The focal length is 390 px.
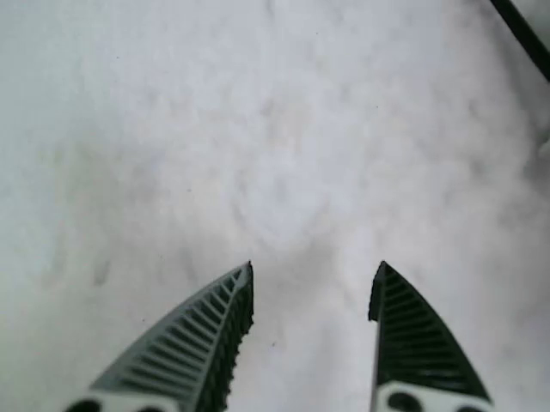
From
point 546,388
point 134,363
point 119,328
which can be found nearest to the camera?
point 134,363

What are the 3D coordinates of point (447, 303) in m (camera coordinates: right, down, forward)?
(0.058, 0.033, 0.127)

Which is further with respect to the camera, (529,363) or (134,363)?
(529,363)

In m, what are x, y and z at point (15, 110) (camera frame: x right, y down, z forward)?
(-0.105, -0.038, 0.164)

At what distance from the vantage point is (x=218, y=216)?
14.4cm

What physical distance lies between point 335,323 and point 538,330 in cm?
6.2

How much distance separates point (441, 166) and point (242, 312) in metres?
0.081

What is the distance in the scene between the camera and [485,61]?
0.428 feet

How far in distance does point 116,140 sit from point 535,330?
0.160m

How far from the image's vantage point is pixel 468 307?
12.6 cm

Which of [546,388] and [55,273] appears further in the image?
[55,273]

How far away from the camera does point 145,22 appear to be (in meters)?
0.155

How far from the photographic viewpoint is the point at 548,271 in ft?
0.402

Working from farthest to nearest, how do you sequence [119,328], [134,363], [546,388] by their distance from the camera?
[119,328]
[546,388]
[134,363]

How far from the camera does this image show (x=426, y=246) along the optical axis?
130mm

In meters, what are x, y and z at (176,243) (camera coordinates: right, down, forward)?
(-0.033, 0.016, 0.146)

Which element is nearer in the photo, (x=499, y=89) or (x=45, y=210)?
(x=499, y=89)

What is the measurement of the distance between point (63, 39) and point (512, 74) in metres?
0.170

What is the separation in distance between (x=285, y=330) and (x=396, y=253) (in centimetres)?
4.6

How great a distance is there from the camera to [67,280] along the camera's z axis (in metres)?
0.154

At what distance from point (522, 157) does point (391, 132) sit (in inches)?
1.64

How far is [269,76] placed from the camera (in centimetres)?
14.4

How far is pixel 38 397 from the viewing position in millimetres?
151
